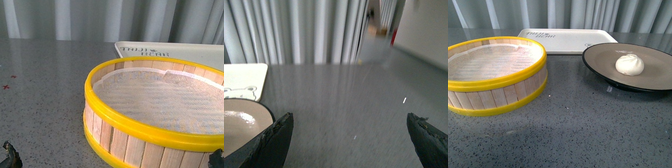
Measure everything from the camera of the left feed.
How far is it, along the gripper's heading, from the fingertips to the yellow-rimmed steamer basket at <172, 145> in centimetres? Around 8.0 centimeters
Which way is the yellow-rimmed steamer basket at <172, 145>, left or right of the gripper jaws? Right
